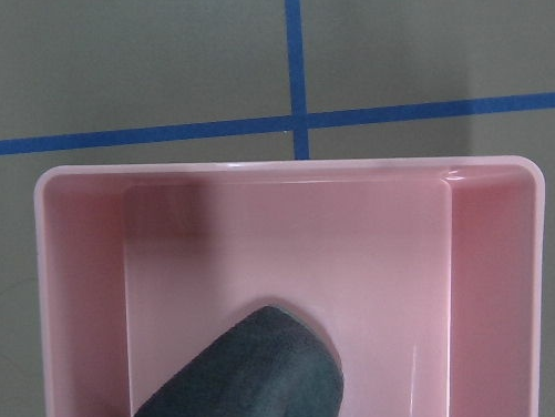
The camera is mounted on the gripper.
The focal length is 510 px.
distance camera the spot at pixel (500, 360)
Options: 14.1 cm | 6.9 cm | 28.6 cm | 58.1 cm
28.6 cm
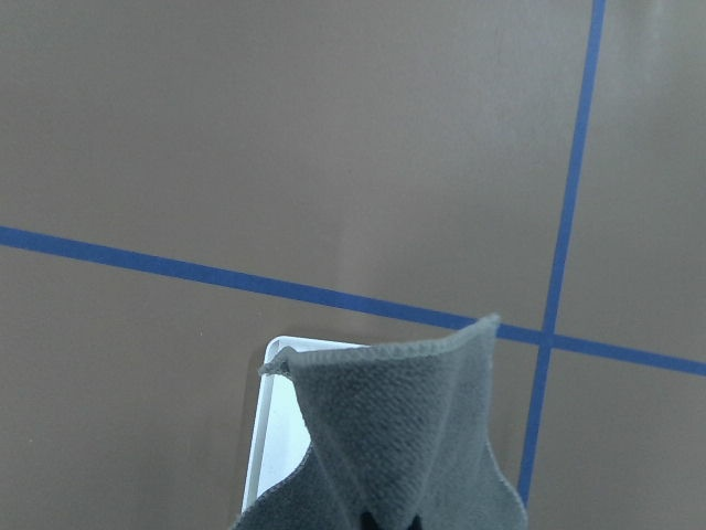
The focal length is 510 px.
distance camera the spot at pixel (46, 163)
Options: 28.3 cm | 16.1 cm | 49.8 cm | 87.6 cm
28.3 cm
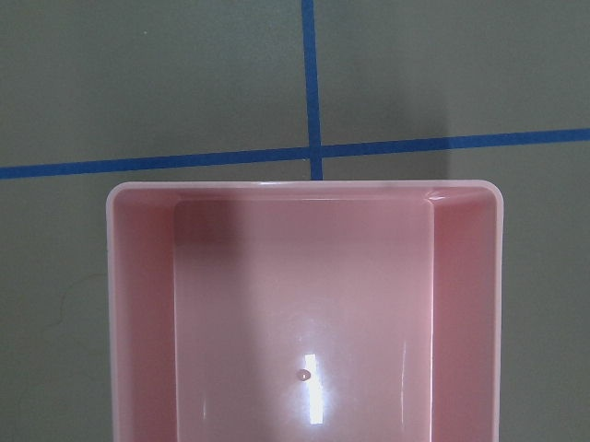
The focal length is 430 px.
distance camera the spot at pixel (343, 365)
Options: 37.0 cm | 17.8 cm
37.0 cm
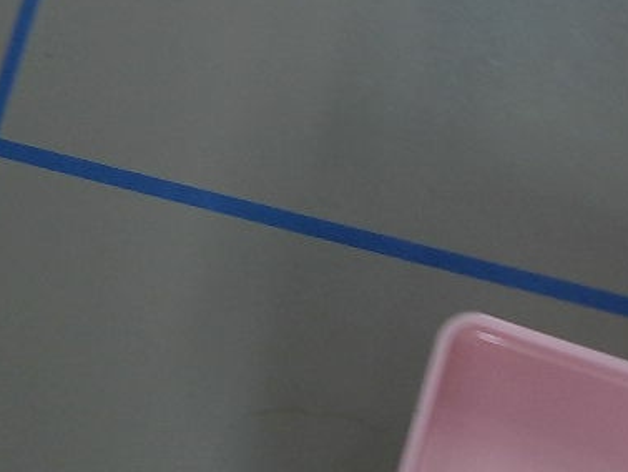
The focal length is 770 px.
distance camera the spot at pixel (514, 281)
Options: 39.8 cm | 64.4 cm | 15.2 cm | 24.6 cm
39.8 cm
